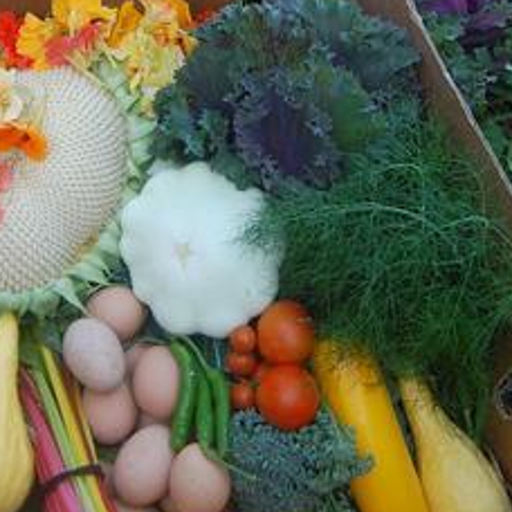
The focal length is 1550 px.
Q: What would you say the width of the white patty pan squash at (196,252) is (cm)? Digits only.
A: 13.9
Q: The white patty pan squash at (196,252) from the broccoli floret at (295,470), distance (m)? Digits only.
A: 0.182
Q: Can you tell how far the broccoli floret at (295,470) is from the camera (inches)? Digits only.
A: 45.0
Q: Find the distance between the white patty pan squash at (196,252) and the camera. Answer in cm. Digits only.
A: 120.8
